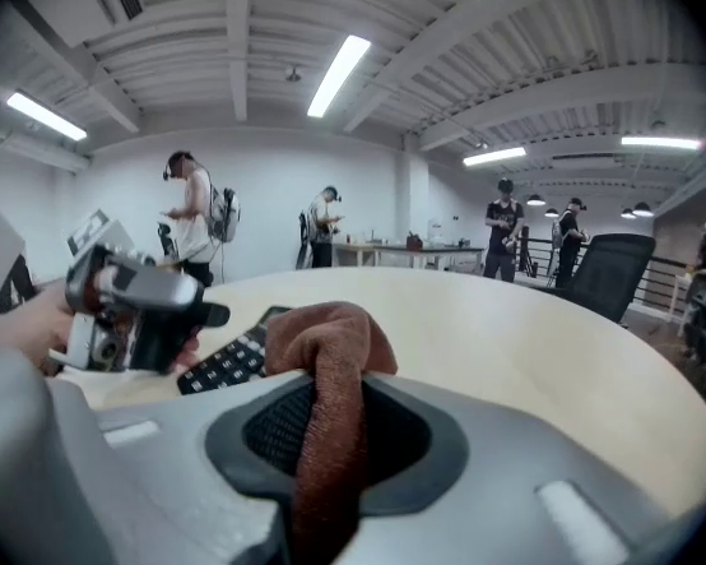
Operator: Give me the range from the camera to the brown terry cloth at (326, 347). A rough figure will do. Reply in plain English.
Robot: From where the picture was taken, the brown terry cloth at (326, 347) is about 10 cm away.
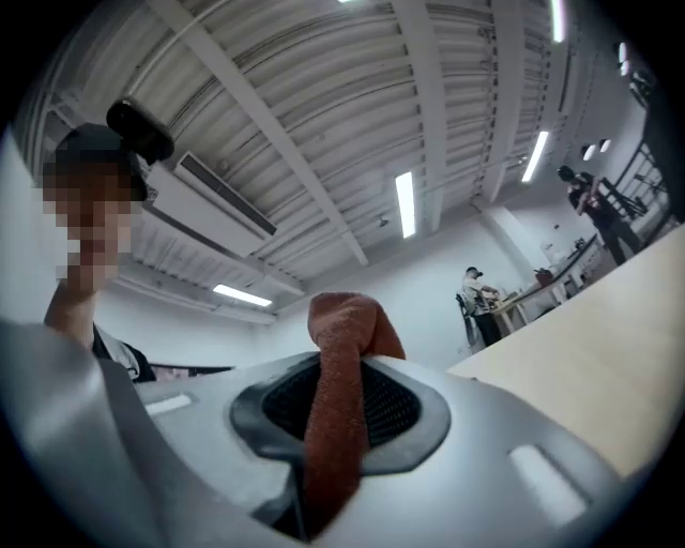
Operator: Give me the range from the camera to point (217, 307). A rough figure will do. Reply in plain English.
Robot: From where the picture was taken, point (217, 307) is about 315 cm away.
